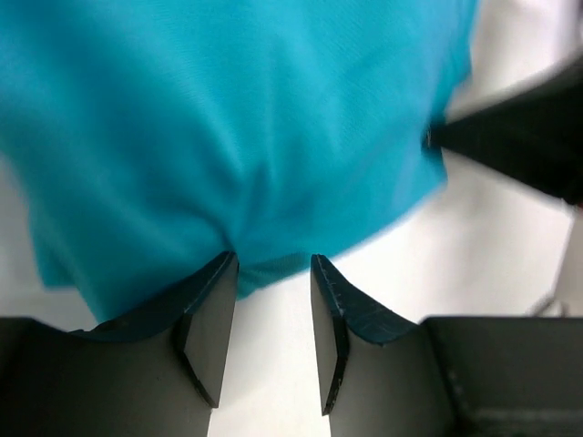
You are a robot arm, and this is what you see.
### If you measured straight from point (x=165, y=41) to point (x=466, y=299) with a ruler, what would you get? I need it in mm. Digits only.
347

### If you measured straight from point (x=427, y=268) to point (x=175, y=319) with a ruler, what would you get? I need it in mm. Digits only.
241

### If you measured straight from point (x=64, y=247) to point (x=140, y=58) with a ruler, what would you get? I need it in mm. Digits only.
63

### How far from the camera would you say point (x=140, y=58) is? I need it in mm. Digits only.
107

### Point (x=466, y=299) is how far from the camera? I need it in mm. Digits only.
348

### How far is point (x=427, y=268) from me, looking through this camera? I need it in mm. Digits only.
278

### Depth check: which is nearer the camera, point (x=175, y=319) or point (x=64, y=247)?
point (x=175, y=319)

